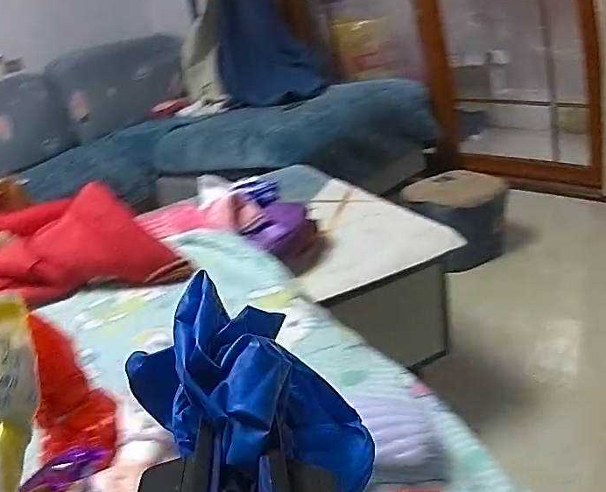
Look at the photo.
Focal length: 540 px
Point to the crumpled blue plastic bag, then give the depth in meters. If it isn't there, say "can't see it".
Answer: (243,389), 0.11 m
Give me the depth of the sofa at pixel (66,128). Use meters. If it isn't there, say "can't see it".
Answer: 2.67
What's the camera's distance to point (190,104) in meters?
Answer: 2.67
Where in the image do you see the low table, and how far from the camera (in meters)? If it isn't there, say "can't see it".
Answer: (381,229), 1.01 m
